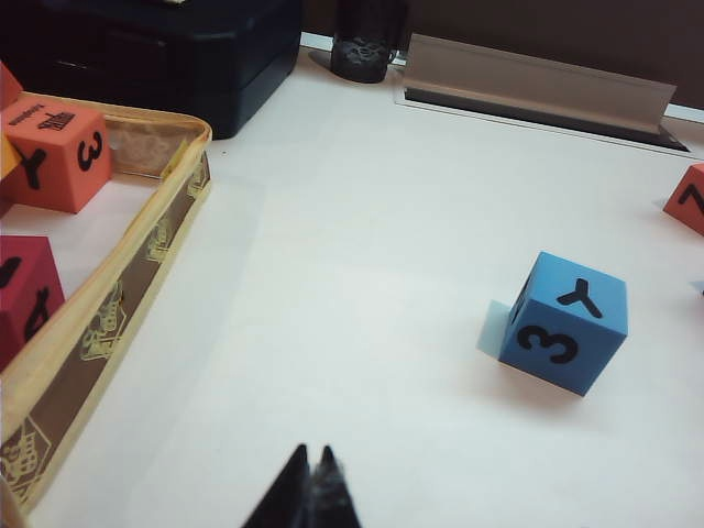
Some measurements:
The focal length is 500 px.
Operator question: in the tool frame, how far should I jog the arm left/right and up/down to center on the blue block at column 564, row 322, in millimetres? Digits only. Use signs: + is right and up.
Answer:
(113, -73)
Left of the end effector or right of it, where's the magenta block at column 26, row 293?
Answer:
left
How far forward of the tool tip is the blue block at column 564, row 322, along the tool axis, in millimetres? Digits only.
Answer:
150
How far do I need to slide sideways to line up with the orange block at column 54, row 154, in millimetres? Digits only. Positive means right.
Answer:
-177
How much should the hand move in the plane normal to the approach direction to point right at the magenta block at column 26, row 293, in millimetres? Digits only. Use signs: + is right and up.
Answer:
(-130, -31)
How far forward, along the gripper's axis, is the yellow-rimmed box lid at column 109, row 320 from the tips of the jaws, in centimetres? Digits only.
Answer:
12.8
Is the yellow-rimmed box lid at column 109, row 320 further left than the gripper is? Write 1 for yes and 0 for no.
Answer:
1
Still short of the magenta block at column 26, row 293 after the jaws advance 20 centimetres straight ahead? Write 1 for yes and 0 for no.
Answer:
0
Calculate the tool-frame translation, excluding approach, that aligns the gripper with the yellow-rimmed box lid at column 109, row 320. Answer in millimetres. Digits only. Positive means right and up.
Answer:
(-111, -58)
